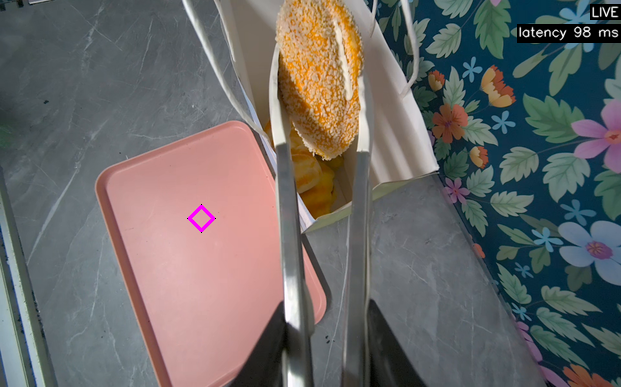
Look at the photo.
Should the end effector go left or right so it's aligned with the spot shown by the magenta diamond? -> left
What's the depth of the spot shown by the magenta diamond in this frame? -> 0.387 meters
